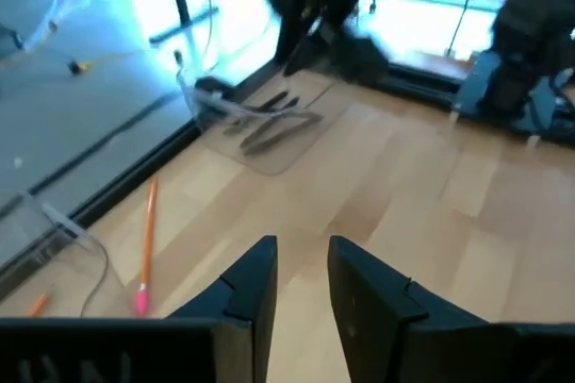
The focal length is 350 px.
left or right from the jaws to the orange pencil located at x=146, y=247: left
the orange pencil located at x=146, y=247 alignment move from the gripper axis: left 15.4 centimeters, down 13.3 centimeters
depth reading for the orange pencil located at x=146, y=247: 38.9 centimeters
